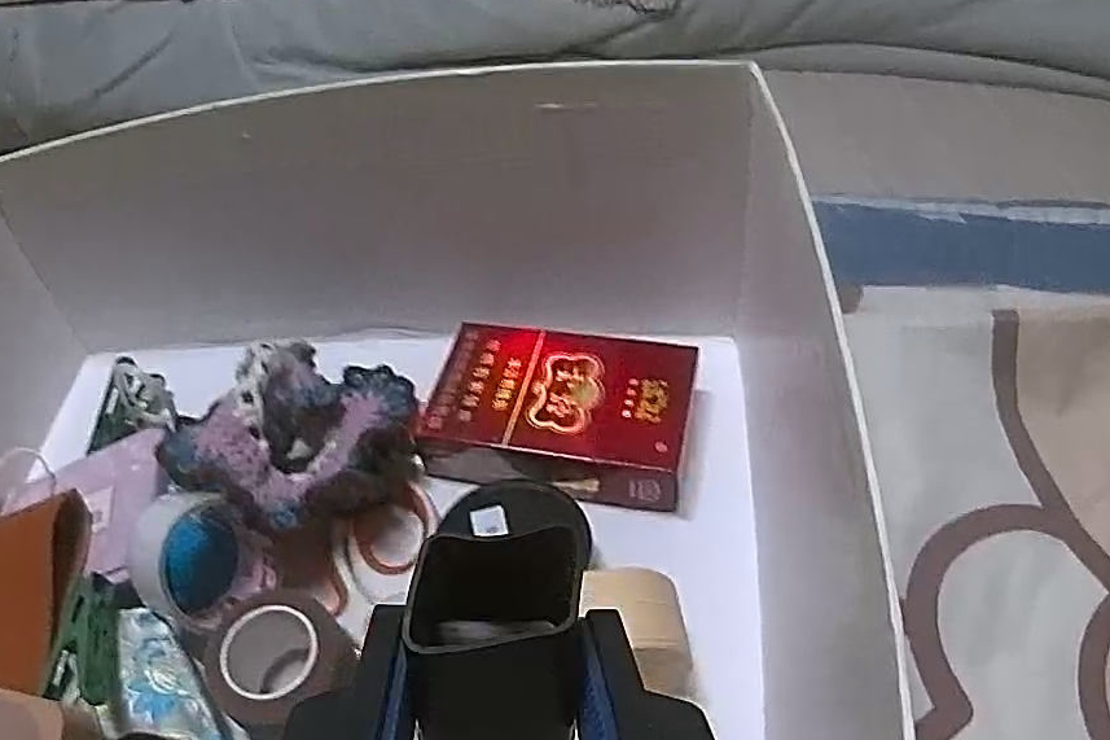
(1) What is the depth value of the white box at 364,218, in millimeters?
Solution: The white box at 364,218 sits about 278 mm away.
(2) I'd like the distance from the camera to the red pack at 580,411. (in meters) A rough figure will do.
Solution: Around 0.26 m.
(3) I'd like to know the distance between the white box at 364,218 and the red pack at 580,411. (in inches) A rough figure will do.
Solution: roughly 4 in
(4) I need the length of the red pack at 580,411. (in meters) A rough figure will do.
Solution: Around 0.09 m long.
